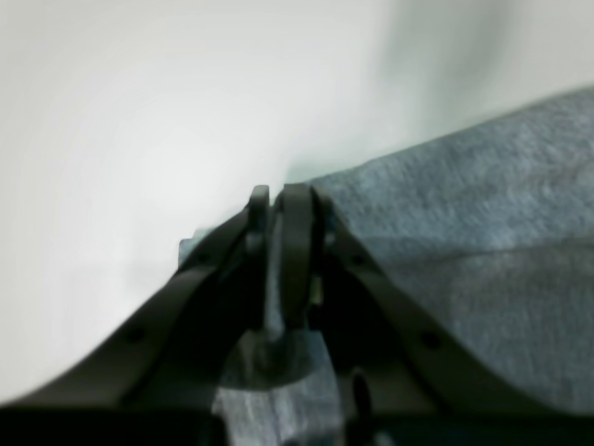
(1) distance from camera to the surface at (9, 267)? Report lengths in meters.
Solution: approx. 0.143 m
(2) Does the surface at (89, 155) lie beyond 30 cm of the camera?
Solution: nope
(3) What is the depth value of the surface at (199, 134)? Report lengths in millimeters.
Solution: approx. 141 mm
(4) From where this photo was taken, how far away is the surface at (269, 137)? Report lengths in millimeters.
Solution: approx. 143 mm
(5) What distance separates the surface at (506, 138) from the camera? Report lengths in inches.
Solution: approx. 5.6 in
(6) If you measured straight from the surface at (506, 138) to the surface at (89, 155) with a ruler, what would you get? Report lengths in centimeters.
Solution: approx. 17.6 cm
